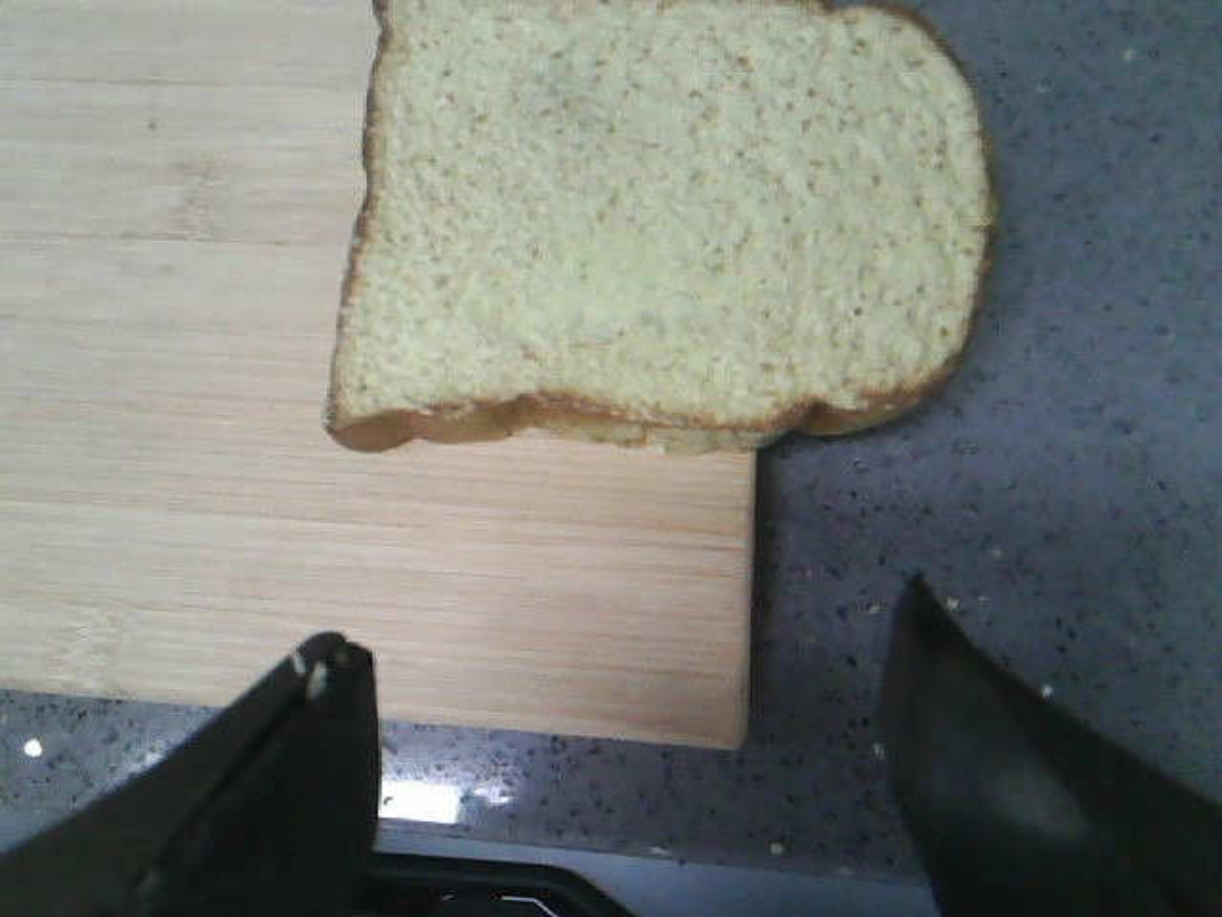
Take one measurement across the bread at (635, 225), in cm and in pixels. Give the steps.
Physical size ≈ 13.9 cm
Edge pixels: (358, 222), (988, 229)
Size in the image = √((988 − 358)² + (229 − 222)²) = 630 px
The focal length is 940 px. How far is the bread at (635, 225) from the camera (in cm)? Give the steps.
Depth = focal length × physical size ÷ size in the image = 940 × 13.9 ÷ 630 = 20.7 cm
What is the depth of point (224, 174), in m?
0.240
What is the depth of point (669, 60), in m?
0.217
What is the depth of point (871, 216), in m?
0.204
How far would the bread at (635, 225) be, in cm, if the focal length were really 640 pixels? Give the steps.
Depth = focal length × physical size ÷ size in the image = 640 × 13.9 ÷ 630 = 14.1 cm
